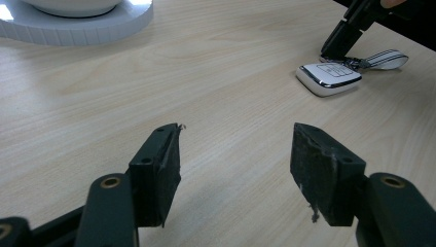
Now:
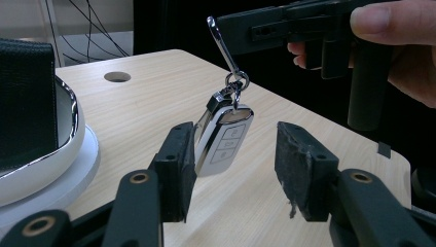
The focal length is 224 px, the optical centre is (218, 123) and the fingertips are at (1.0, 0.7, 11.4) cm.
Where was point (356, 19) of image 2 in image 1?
out of view
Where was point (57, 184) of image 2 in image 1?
[108, 16]
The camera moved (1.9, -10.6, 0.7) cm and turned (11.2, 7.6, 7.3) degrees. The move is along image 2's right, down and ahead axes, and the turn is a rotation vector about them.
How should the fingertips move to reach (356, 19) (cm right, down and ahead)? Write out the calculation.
Same point in image 1: out of view, so can't triangulate
Estimated depth ≈ 12.0 cm
Right of the camera ≈ 7.5 cm
Down from the camera ≈ -5.7 cm
From the fingertips = (right, down, depth) − fingertips = (7.5, -5.7, 12.0) − (1.0, 0.7, 11.4) = (6.5, -6.4, 0.6) cm
Between the fingers? no
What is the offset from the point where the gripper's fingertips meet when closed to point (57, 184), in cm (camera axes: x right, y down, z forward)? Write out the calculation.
Same point in image 1: (108, 16)
Lens distortion: small
Without the rotation = (108, 16) rotated by (-11.2, -7.6, -7.3) degrees = (67, 76)
Shift in y = 76 − 184 = -108 px
Pixels from centre = 76 − 123 = -47 px
Depth = (focal length × move down − pixels from centre × move ahead) / shift = (224 × (-10.6) − (-47) × 0.7) / (-108) = (-2374.4 − (-32.9)) / (-108) = -2341.5 / (-108) = 21.7 cm
Right of the camera ≈ -15.8 cm
Down from the camera ≈ 6.0 cm
From the fingertips = (right, down, depth) − fingertips = (-15.8, 6.0, 21.7) − (1.0, 0.7, 11.4) = (-16.8, 5.3, 10.3) cm
Between the fingers? no
